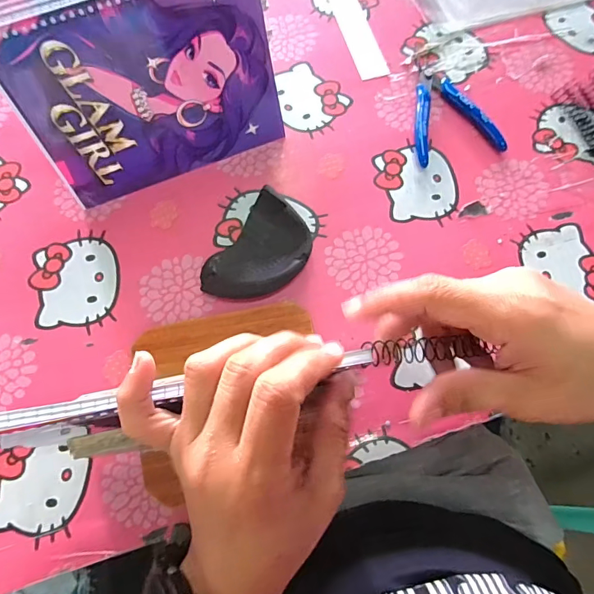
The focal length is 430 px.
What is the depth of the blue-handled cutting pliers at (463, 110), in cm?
42.1
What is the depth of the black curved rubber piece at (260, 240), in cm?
36.2
